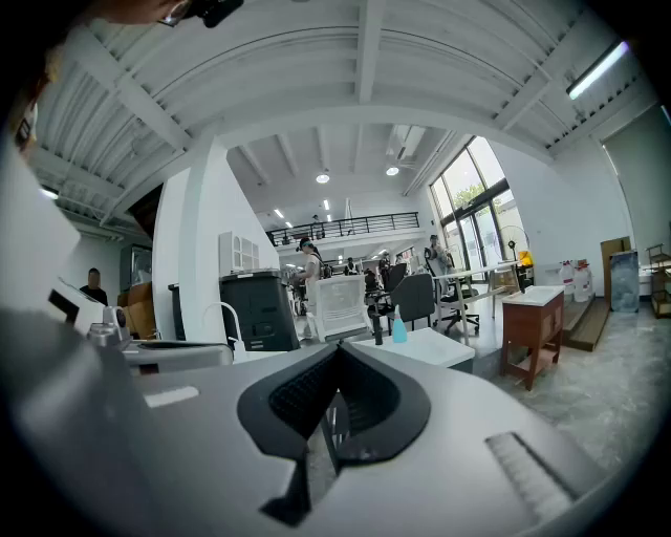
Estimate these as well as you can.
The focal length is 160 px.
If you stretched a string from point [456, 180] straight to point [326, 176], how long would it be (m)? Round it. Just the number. 4.5
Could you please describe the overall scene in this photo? This is a wide, fisheye view of a bright, high-ceilinged indoor workspace with white walls and a railed upper level. A black and grey gripper fills the foreground, with tables, office chairs and a few people beyond it. Tall windows on the right let in daylight.
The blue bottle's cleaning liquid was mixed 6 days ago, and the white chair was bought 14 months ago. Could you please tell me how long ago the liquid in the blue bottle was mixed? The liquid in the blue bottle was mixed 6 days ago.
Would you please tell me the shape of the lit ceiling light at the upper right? A long, straight tube.
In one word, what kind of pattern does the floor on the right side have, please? Marbled
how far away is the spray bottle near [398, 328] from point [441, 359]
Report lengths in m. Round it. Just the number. 0.3
